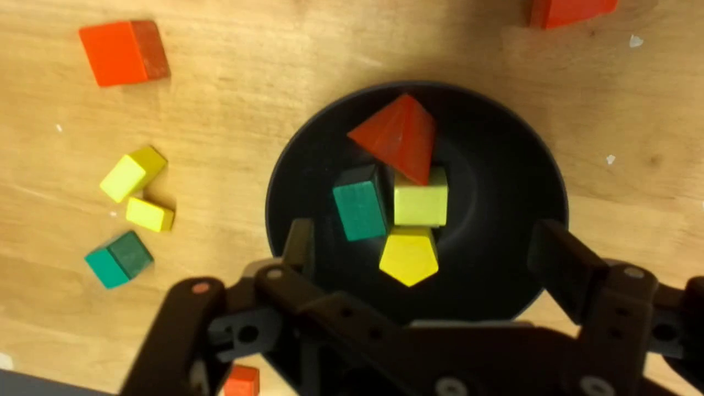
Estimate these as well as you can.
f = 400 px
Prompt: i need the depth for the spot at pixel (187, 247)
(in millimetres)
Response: 336 mm

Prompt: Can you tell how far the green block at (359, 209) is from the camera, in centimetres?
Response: 25.7 cm

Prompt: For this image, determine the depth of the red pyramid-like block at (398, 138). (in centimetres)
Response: 23.1 cm

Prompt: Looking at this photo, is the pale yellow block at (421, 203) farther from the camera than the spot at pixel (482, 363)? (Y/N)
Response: Y

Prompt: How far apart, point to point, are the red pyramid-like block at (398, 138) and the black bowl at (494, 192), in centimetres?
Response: 8.5 cm

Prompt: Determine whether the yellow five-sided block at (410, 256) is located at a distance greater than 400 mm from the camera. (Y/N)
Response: N

